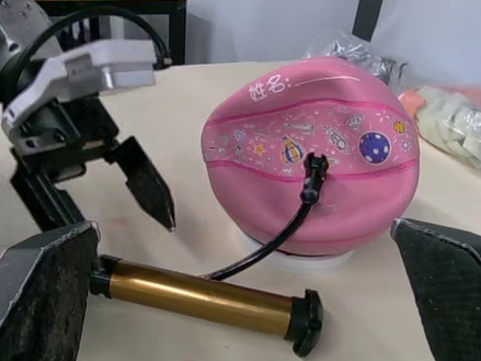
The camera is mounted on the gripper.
Q1. Give me the range from the camera to the black fitting at (306, 325). (Unit: meters)
A1. 0.285 m

Q2. The black fitting at (306, 325), length end to end? (Unit: meters)
A2. 0.045 m

Q3. Ignore everything else; how wide is the black fitting at (306, 325)? (Unit: meters)
A3. 0.021 m

